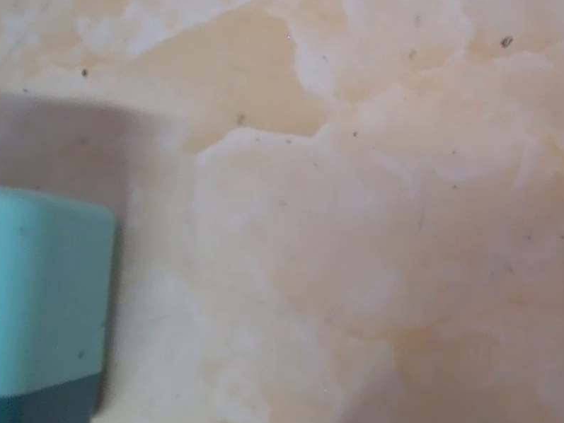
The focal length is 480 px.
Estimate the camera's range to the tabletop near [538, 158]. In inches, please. 3.6 in.
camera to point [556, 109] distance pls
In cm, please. 9.0 cm.
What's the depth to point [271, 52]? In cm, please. 11.1 cm.
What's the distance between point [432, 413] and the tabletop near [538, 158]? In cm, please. 5.5 cm.
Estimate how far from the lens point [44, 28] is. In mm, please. 127 mm.
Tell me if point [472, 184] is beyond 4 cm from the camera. Yes.
